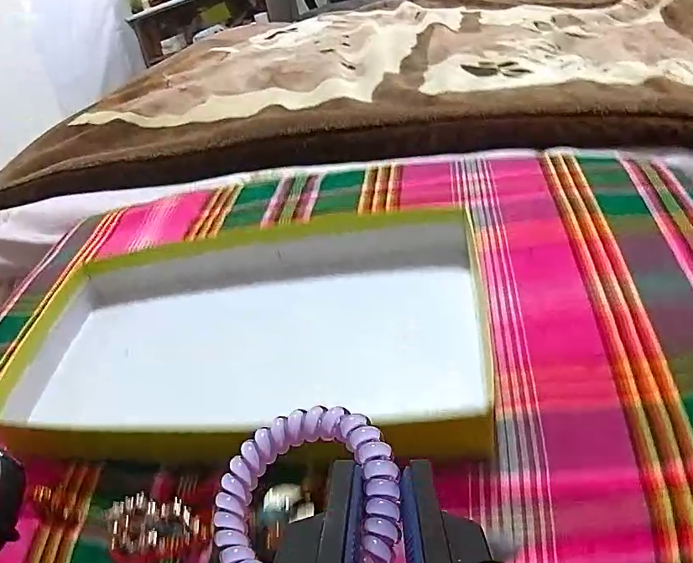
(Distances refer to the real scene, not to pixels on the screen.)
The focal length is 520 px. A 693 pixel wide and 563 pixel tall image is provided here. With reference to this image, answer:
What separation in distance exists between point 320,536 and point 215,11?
9.061 ft

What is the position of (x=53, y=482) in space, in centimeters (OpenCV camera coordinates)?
(-16.2, 10.3, 23.2)

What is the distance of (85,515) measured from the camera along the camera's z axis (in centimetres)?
21.3

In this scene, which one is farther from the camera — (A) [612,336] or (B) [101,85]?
(B) [101,85]

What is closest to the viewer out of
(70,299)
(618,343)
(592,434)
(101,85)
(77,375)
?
(592,434)

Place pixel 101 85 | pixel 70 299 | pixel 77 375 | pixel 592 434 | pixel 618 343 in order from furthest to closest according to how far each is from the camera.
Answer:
pixel 101 85 → pixel 70 299 → pixel 77 375 → pixel 618 343 → pixel 592 434

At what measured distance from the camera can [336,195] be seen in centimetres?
40.5

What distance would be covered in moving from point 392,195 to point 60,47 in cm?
205.5

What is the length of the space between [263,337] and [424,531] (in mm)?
215

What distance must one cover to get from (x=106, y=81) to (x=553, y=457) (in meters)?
2.427

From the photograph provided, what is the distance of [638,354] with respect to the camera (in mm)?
222

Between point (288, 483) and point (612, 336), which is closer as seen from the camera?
point (288, 483)

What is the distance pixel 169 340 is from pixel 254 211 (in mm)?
148

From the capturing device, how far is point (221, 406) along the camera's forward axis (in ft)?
0.827

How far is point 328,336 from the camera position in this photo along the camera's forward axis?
0.909 ft

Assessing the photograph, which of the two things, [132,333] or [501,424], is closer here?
[501,424]

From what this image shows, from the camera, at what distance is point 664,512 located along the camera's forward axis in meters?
0.158

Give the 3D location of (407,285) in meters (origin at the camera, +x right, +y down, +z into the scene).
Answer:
(0.035, 0.002, 0.298)

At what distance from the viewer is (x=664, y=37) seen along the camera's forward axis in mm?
1000

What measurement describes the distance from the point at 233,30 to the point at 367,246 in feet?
5.563

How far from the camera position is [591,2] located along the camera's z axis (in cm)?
136.0

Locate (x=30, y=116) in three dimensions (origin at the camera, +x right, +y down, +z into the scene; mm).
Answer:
(-1191, -661, 1623)

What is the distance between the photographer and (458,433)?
0.190 meters
